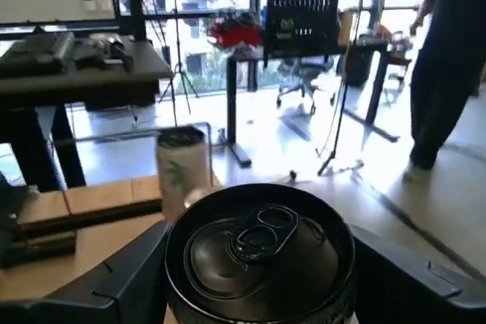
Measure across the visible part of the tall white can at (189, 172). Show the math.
Real size ≈ 5.4 cm
Endpoints: (159, 176), (209, 170)
Size in pixels = √((209 − 159)² + (176 − 170)²) = 50 px
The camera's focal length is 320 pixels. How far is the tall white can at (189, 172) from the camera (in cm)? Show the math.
Distance from the camera = focal length × real size / size in pixels = 320 × 5.4 / 50 = 34.6 cm
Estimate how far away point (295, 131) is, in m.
2.90
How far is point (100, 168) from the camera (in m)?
2.33
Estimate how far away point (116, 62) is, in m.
0.81
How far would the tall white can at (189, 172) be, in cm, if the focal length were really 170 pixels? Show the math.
Distance from the camera = focal length × real size / size in pixels = 170 × 5.4 / 50 = 18.4 cm
